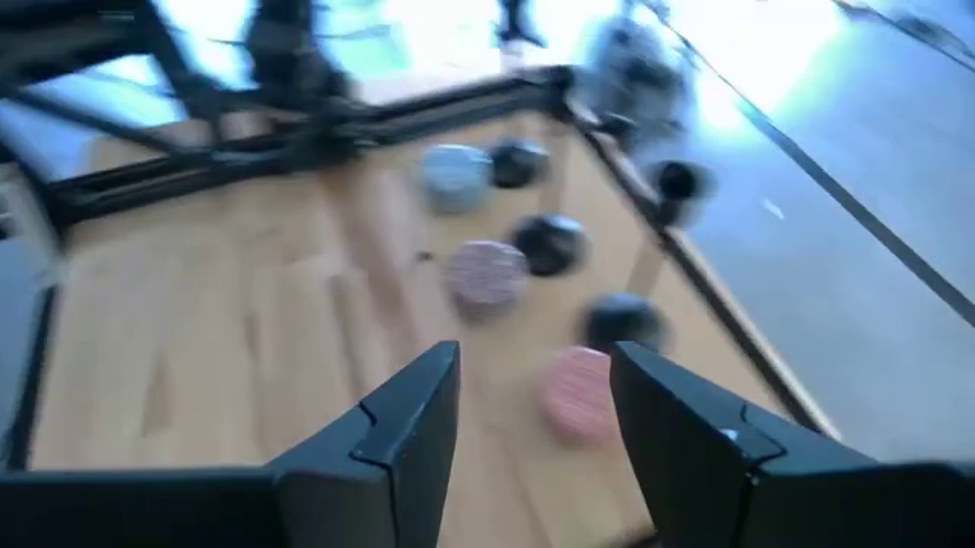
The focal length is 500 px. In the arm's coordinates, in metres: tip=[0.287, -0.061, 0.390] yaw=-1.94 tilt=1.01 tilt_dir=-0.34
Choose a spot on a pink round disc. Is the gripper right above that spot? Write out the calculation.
Pink round disc: at (576, 396)
Where the gripper would land: below the image
Gap right in the image ≈ 0.047 m
Gap up in the image ≈ 0.148 m
Image right, in the arm's axes = (cos(yaw), sin(yaw)) = (cos(-1.94), sin(-1.94)) = (-0.361, -0.933)
Image up, in the arm's axes = (-sin(yaw), cos(yaw)) = (0.933, -0.361)
Move = gap right · image right + gap up · image up = 0.047 · (-0.361, -0.933) + 0.148 · (0.933, -0.361) = (0.121, -0.097) m
New position = tip + move = (0.287, -0.061) + (0.121, -0.097) = (0.408, -0.158) m
Distance to move = √(0.121² + (-0.097)²) = 0.155 m
Lined up (within 0.02 m)? 0.155 ≥ 0.02, so no
